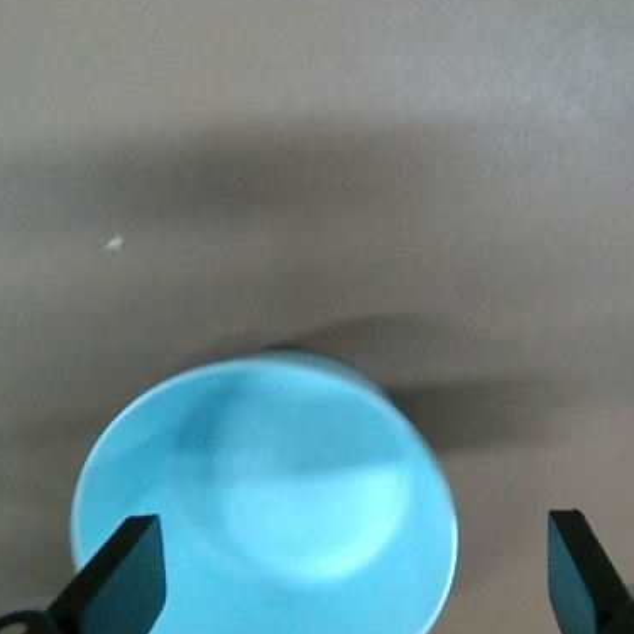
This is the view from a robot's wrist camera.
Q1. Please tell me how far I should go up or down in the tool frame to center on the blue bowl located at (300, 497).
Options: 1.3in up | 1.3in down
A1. 1.3in down

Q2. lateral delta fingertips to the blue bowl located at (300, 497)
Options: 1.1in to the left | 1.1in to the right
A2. 1.1in to the left

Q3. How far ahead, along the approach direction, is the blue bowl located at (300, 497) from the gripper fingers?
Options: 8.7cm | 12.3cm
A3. 8.7cm

